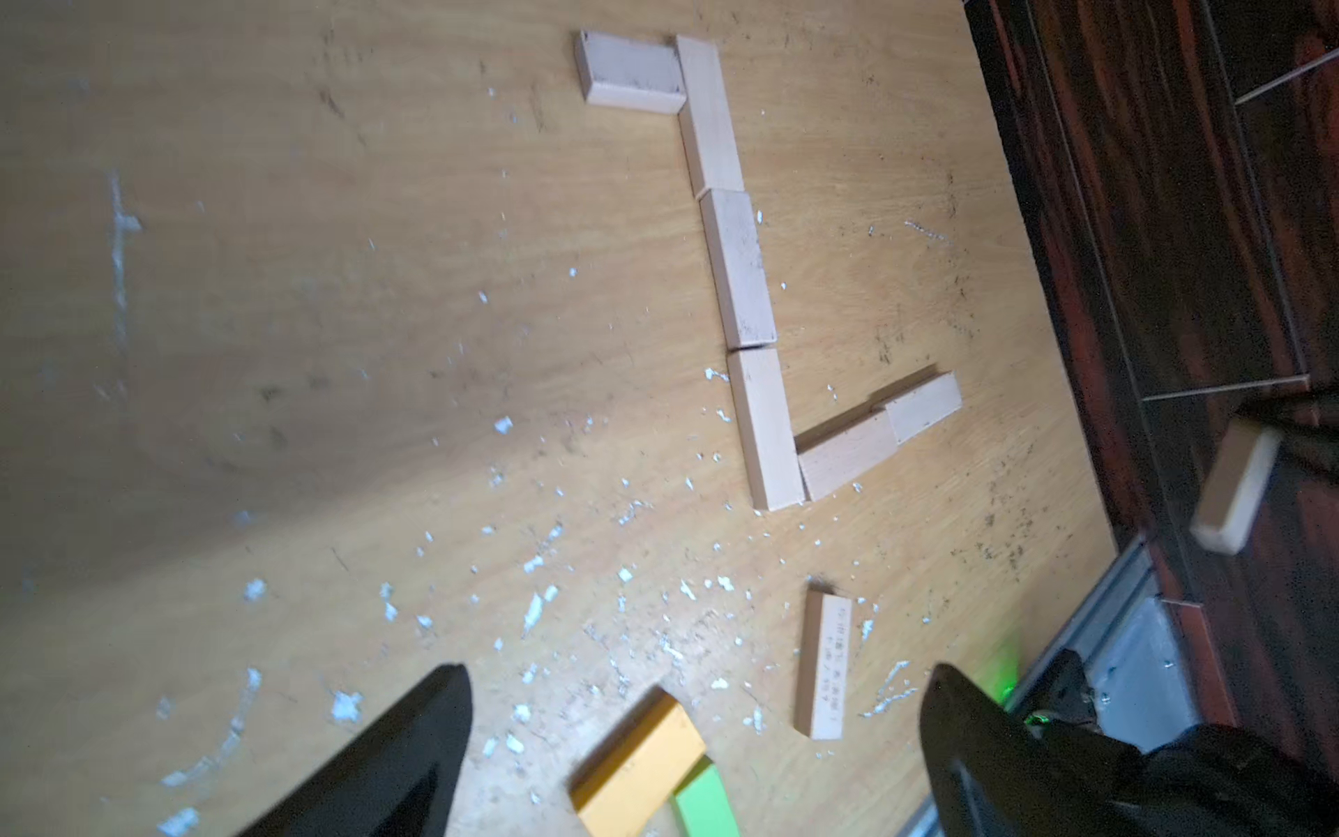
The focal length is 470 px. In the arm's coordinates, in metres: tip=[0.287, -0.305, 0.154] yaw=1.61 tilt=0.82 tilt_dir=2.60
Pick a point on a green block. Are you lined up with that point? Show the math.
Green block: at (704, 812)
Where the gripper would land if lowered straight down: (528, 596)
Gap right in the image ≈ 0.088 m
Gap up in the image ≈ -0.101 m
Image right, in the arm's axes = (cos(yaw), sin(yaw)) = (cos(1.61), sin(1.61)) = (-0.039, 0.999)
Image up, in the arm's axes = (-sin(yaw), cos(yaw)) = (-0.999, -0.039)
Move = gap right × image right + gap up × image up = 0.088 × (-0.039, 0.999) + (-0.101) × (-0.999, -0.039) = (0.097, 0.092) m
Goal = tip + move = (0.287, -0.305) + (0.097, 0.092) = (0.384, -0.213) m
Distance to move = √(0.097² + 0.092²) = 0.134 m
Lined up (within 0.02 m)? 0.134 ≥ 0.02, so no
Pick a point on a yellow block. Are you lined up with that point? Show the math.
Yellow block: at (648, 762)
Where the gripper would land if lowered straight down: (528, 596)
Gap right in the image ≈ 0.056 m
Gap up in the image ≈ -0.071 m
Image right, in the arm's axes = (cos(yaw), sin(yaw)) = (cos(1.61), sin(1.61)) = (-0.039, 0.999)
Image up, in the arm's axes = (-sin(yaw), cos(yaw)) = (-0.999, -0.039)
Move = gap right × image right + gap up × image up = 0.056 × (-0.039, 0.999) + (-0.071) × (-0.999, -0.039) = (0.069, 0.059) m
Goal = tip + move = (0.287, -0.305) + (0.069, 0.059) = (0.356, -0.246) m
Distance to move = √(0.069² + 0.059²) = 0.091 m
Lined up (within 0.02 m)? 0.091 ≥ 0.02, so no
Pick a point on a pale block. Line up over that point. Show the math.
Pale block: at (755, 364)
Where the gripper would land if lowered straight down: (528, 596)
Gap right in the image ≈ 0.122 m
Gap up in the image ≈ 0.117 m
Image right, in the arm's axes = (cos(yaw), sin(yaw)) = (cos(1.61), sin(1.61)) = (-0.039, 0.999)
Image up, in the arm's axes = (-sin(yaw), cos(yaw)) = (-0.999, -0.039)
Move = gap right × image right + gap up × image up = 0.122 × (-0.039, 0.999) + 0.117 × (-0.999, -0.039) = (-0.122, 0.117) m
Goal = tip + move = (0.287, -0.305) + (-0.122, 0.117) = (0.165, -0.188) m
Distance to move = √((-0.122)² + 0.117²) = 0.169 m
Lined up to begin with (within 0.02 m)? 0.169 ≥ 0.02, so no
